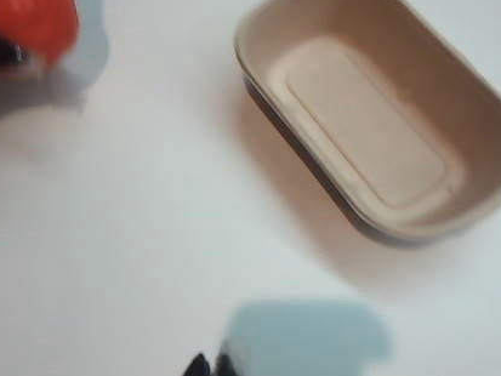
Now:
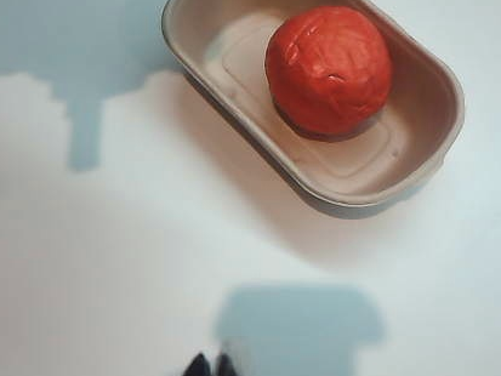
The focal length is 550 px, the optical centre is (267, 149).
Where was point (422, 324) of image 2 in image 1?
[460, 366]
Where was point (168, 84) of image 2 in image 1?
[231, 96]
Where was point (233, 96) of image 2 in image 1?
[294, 114]
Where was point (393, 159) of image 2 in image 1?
[447, 195]
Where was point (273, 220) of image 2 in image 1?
[320, 240]
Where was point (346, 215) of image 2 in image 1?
[393, 244]
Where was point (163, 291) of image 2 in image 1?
[205, 296]
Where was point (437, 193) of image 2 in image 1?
[489, 235]
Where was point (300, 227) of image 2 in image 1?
[345, 251]
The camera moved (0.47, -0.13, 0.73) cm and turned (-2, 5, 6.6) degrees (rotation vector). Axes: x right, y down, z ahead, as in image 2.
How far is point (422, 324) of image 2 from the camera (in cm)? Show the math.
Same point in image 1: (460, 366)
Lens distortion: small
Without the rotation = (460, 366) rotated by (2, -5, -6.6) degrees = (427, 319)
Disparity in x = 427 - 422 = 5 px, too small to triangulate
Estimated depth ≈ 30.9 cm
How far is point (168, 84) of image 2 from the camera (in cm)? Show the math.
Same point in image 1: (231, 96)
Lens distortion: small
Without the rotation = (231, 96) rotated by (2, -5, -6.6) degrees = (175, 83)
Disparity in x = 175 - 168 = 7 px, too small to triangulate
Estimated depth ≈ 37.4 cm
